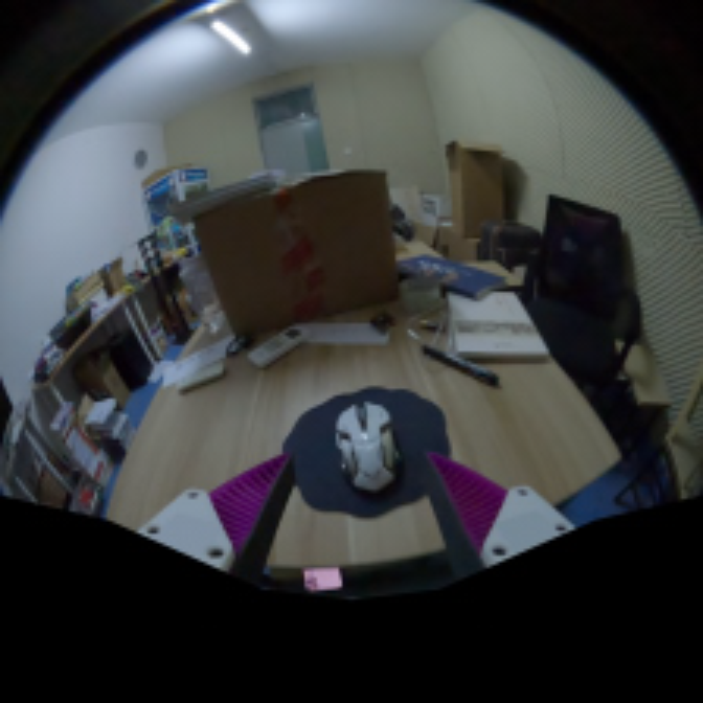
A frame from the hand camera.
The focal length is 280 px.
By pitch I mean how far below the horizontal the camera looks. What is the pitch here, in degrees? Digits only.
36

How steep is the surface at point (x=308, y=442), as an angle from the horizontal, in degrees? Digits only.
1

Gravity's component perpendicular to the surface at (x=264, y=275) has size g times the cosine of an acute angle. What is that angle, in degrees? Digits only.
90

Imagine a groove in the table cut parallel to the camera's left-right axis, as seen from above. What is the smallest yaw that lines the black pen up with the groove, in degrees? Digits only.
49

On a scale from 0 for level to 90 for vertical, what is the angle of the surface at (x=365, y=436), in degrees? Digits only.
5

